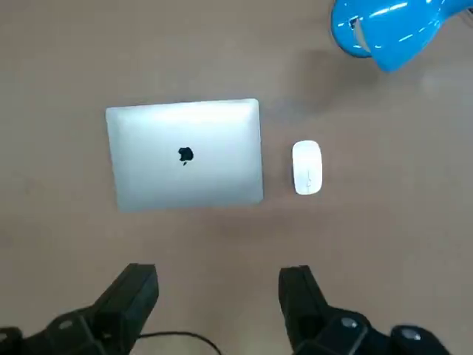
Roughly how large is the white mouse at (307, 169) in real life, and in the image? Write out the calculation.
Actual size: about 11.0 cm
Edge pixels: (306, 140), (308, 193)
Size in the image = sqrt((308 - 306)^2 + (193 - 140)^2) = 53 px
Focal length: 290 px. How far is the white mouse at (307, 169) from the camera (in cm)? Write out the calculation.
Depth = focal length * actual size / size in the image = 290 * 11.0 / 53 = 60.2 cm
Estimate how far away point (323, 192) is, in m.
0.608
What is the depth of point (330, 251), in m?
0.632
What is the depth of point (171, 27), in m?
0.546
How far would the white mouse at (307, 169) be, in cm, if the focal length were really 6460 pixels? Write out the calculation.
Depth = focal length * actual size / size in the image = 6460 * 11.0 / 53 = 1340.8 cm
